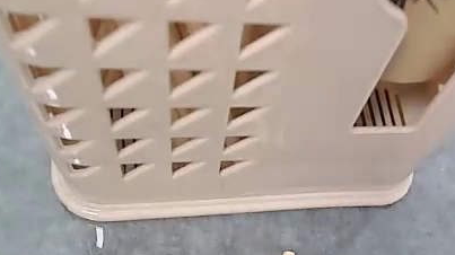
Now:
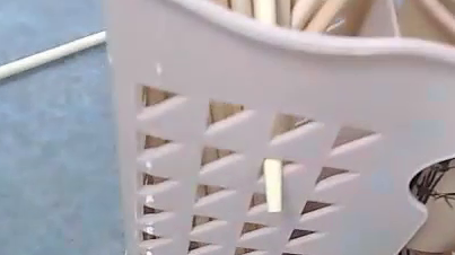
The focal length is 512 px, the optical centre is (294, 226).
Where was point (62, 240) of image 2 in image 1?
out of view
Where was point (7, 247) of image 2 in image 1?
out of view
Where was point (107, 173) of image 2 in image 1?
hidden
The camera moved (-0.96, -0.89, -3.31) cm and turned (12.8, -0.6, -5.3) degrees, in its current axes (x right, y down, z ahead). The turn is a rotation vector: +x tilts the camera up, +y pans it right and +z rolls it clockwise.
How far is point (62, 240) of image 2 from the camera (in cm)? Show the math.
Same point in image 1: out of view, so can't triangulate
Depth: about 22.9 cm
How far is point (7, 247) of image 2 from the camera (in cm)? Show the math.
Same point in image 1: out of view, so can't triangulate
Depth: about 22.2 cm
